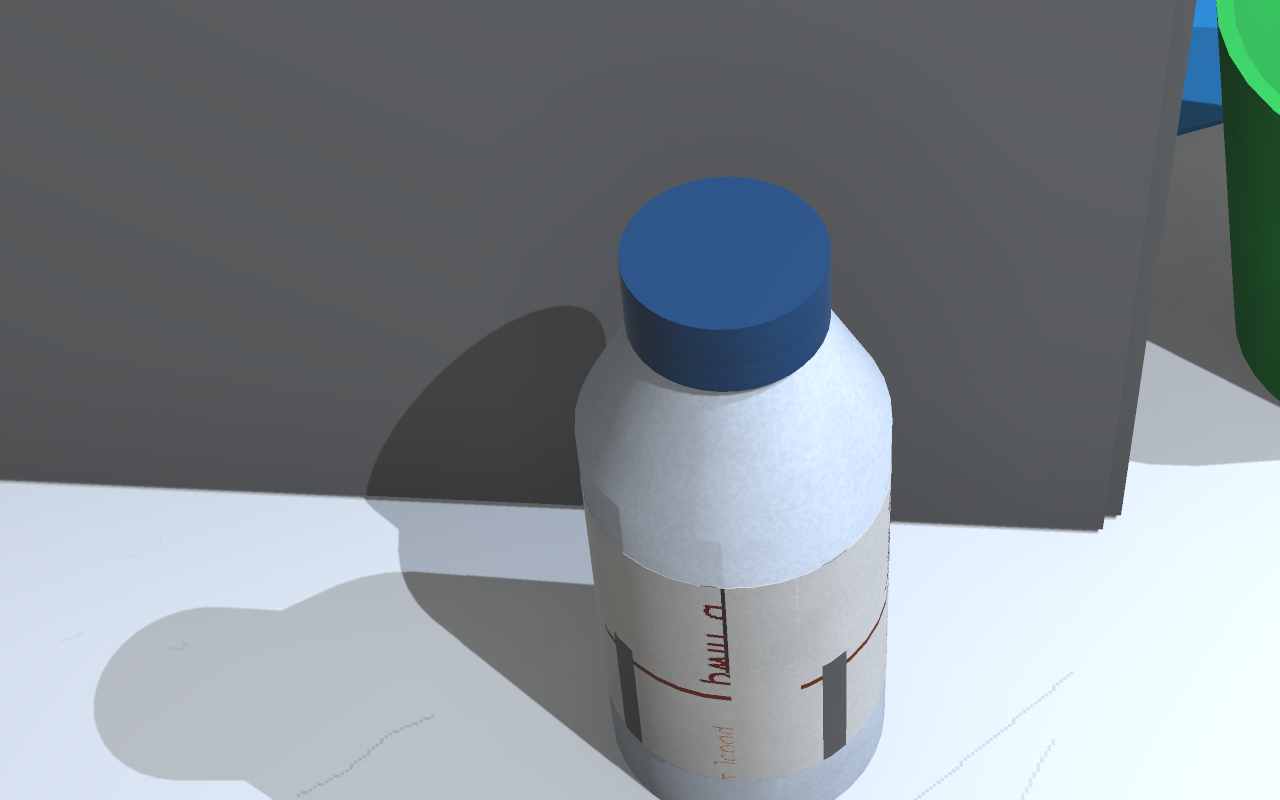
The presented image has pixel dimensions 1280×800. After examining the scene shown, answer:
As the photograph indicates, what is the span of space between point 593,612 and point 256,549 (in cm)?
6.7

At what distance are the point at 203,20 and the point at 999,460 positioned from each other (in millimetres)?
162

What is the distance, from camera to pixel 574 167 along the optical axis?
0.384 m

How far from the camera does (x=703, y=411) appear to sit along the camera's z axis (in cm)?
33.7

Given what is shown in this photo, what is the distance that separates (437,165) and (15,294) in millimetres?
88

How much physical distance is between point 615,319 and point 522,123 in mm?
47

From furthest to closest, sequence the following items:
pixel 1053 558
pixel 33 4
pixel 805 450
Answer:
pixel 1053 558 → pixel 33 4 → pixel 805 450

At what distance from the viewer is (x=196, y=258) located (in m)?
0.411

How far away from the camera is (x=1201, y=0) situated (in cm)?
53.6

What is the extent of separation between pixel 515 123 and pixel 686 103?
2.8cm

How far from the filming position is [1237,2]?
42.2 cm

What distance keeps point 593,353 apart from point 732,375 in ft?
0.295

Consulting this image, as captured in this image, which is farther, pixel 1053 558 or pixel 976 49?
pixel 1053 558

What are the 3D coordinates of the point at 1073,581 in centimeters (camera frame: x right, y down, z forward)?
(8.0, 3.3, 43.5)

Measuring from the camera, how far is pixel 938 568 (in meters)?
0.439

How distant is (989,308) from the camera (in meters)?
0.399

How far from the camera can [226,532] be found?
0.455 m

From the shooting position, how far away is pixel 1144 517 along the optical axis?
0.444 metres

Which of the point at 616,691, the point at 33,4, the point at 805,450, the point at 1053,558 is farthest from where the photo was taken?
the point at 1053,558

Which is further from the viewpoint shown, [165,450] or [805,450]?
[165,450]

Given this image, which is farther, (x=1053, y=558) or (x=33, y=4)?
(x=1053, y=558)

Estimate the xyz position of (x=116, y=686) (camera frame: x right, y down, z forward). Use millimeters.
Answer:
(-96, 52, 434)

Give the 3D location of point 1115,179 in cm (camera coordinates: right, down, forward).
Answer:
(7.5, -3.5, 37.3)
